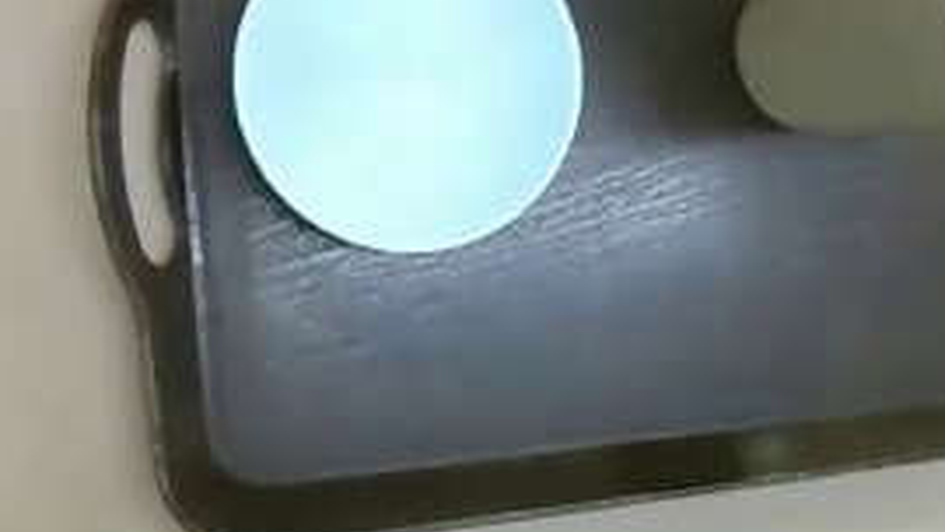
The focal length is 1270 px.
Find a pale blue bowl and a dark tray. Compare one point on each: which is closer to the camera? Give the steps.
Pale blue bowl: at (411, 75), depth ≈ 41.2 cm
Dark tray: at (729, 299), depth ≈ 50.0 cm
Depths: 41.2 < 50.0
Closer to the camera: pale blue bowl
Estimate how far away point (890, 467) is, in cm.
51.0
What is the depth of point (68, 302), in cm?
41.8
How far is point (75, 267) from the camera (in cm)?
41.8
